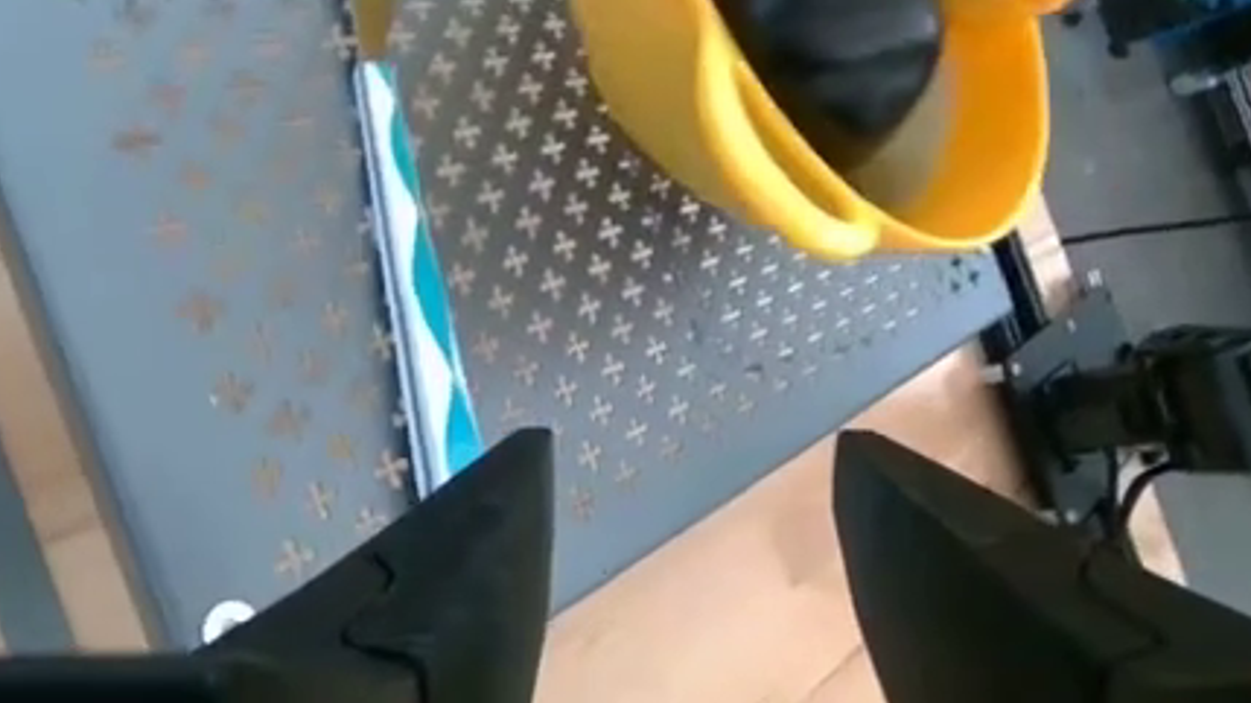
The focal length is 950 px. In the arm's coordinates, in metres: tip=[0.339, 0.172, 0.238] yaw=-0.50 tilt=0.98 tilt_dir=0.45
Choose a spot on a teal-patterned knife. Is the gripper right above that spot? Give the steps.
Teal-patterned knife: pixel (435, 392)
Where the gripper would land: (117, 615)
Offset right in the picture ≈ 0.009 m
Offset up in the picture ≈ 0.032 m
Picture right, in the arm's axes = (cos(yaw), sin(yaw)) = (cos(-0.50), sin(-0.50)) = (0.878, -0.479)
Picture up, in the arm's axes = (-sin(yaw), cos(yaw)) = (0.479, 0.878)
Move = offset right * picture right + offset up * picture up = 0.009 * (0.878, -0.479) + 0.032 * (0.479, 0.878) = (0.023, 0.024) m
New position = tip + move = (0.339, 0.172) + (0.023, 0.024) = (0.362, 0.196) m
Distance to move = sqrt(0.023^2 + 0.024^2) = 0.033 m
Lined up (within 0.02 m)? 0.033 >= 0.02, so no
